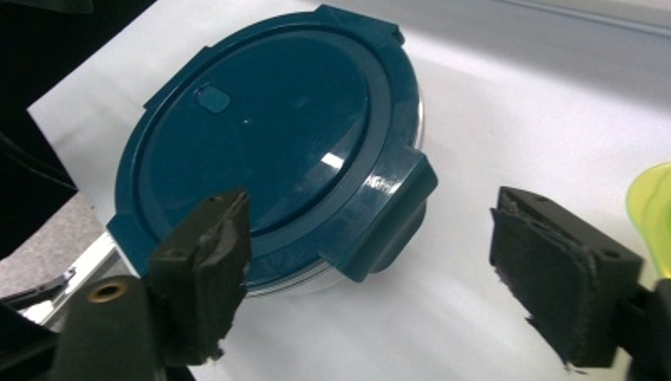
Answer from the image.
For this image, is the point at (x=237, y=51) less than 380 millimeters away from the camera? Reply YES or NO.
YES

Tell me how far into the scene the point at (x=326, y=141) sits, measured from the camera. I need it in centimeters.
About 14 centimeters.

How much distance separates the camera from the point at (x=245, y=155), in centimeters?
15 centimeters from the camera.

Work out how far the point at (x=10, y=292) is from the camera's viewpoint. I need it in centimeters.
It's 119 centimeters away.

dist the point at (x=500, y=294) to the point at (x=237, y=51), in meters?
They're about 0.18 meters apart.

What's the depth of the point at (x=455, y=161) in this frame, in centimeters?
I'd say 20 centimeters.

